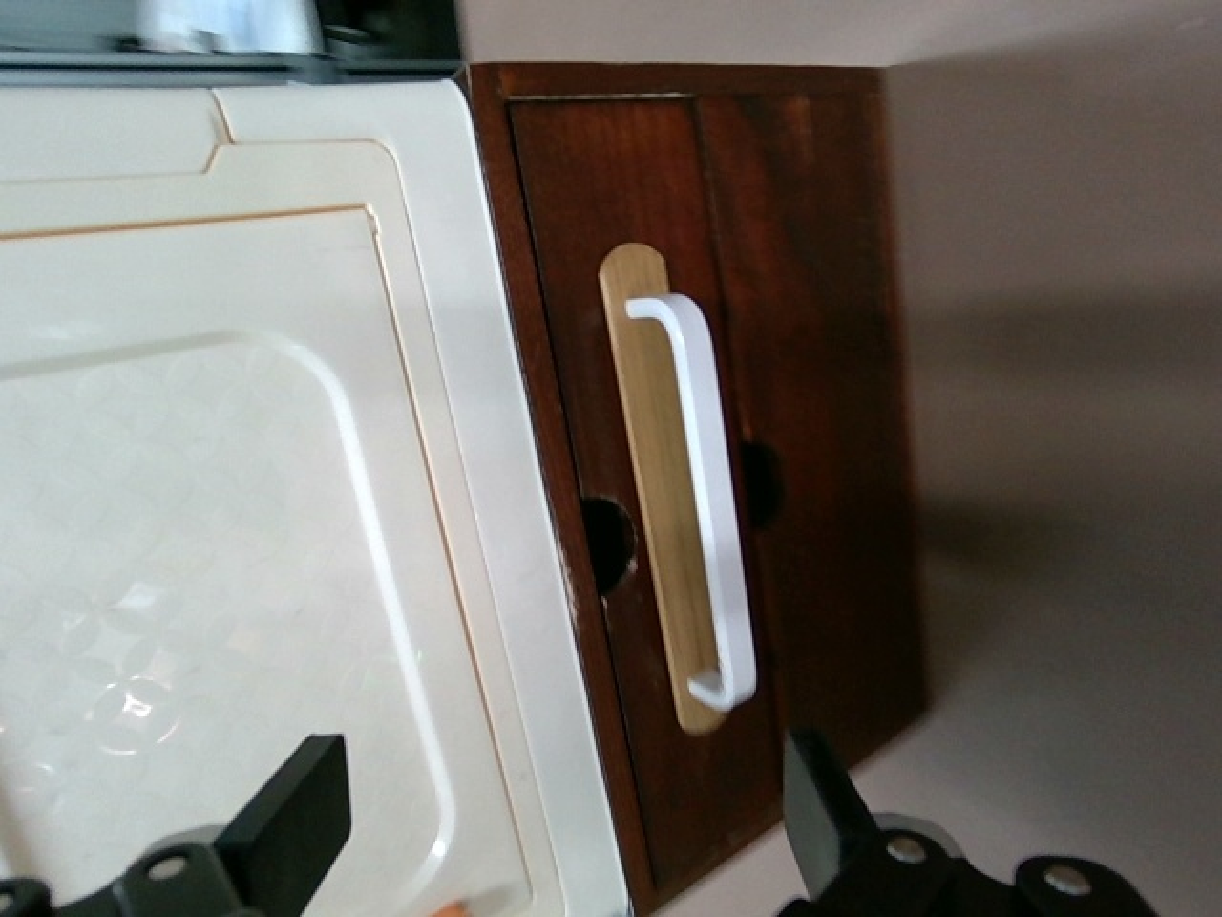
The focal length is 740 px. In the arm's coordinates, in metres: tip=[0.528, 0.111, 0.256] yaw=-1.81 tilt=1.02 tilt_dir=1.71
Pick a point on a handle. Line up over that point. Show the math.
Handle: at (711, 503)
Spot straight below the gripper: (1127, 428)
Error right in the picture ≈ -0.072 m
Error up in the picture ≈ -0.018 m
Picture right, in the arm's axes = (cos(yaw), sin(yaw)) = (cos(-1.81), sin(-1.81)) = (-0.237, -0.972)
Picture up, in the arm's axes = (-sin(yaw), cos(yaw)) = (0.972, -0.237)
Move = error right × picture right + error up × picture up = -0.072 × (-0.237, -0.972) + (-0.018) × (0.972, -0.237) = (0.000, 0.074) m
Target = tip + move = (0.528, 0.111) + (0.000, 0.074) = (0.528, 0.185) m
Distance to move = √(0.000² + 0.074²) = 0.074 m
Lined up before moving (within 0.02 m)? 0.074 ≥ 0.02, so no
